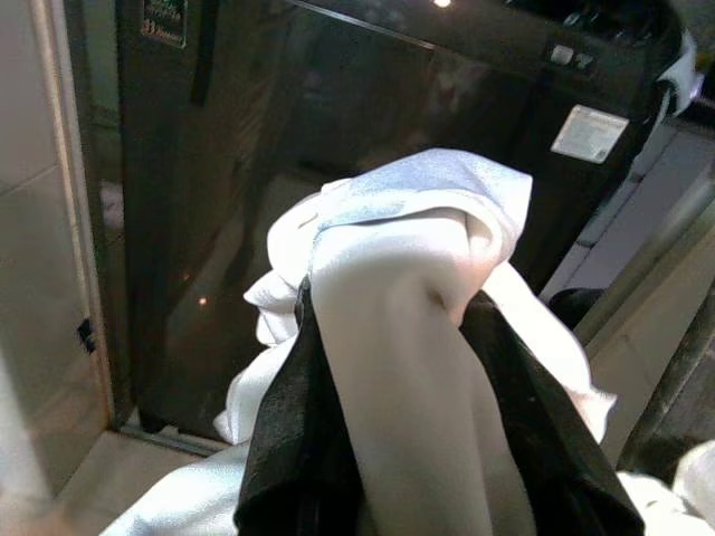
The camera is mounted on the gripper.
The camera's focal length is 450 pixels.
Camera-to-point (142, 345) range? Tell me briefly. 73.5 centimeters from the camera.
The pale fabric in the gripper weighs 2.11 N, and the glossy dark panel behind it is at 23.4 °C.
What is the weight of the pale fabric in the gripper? The pale fabric weighs 2.11 N.
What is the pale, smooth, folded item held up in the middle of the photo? A piece of white fabric
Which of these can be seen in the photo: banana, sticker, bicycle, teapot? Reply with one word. Sticker
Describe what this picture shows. A black gripper holds a bunched white cloth in front of a large, dark, glossy appliance standing on a tiled floor.
